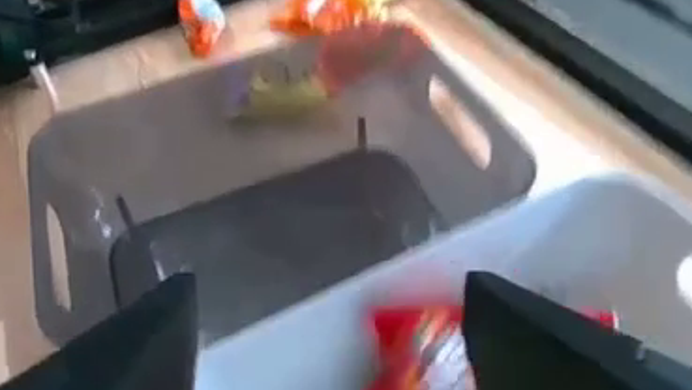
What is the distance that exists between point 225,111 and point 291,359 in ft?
0.61

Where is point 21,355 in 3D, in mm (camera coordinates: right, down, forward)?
(-161, 79, 286)

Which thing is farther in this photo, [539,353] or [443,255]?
[443,255]

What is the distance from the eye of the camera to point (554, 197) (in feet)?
0.77

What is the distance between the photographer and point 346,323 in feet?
0.72

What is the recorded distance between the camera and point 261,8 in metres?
0.49

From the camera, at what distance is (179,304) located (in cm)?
8.8

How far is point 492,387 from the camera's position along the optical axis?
97 mm

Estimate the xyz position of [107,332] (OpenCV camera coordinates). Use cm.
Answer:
(-3.1, 1.8, 7.7)

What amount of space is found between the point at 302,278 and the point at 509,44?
0.769 feet

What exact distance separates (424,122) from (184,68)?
203 millimetres

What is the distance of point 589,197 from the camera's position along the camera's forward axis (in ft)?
0.79

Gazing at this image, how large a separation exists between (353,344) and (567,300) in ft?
0.34

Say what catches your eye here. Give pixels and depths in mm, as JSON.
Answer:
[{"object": "blurred red candy", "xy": [413, 360], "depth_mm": 228}, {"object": "yellow candy", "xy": [280, 85], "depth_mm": 372}]

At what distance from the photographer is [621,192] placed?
238 mm

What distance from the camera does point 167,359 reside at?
8.2 centimetres

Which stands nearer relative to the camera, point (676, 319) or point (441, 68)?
point (676, 319)

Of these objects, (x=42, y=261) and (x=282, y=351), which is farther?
(x=42, y=261)
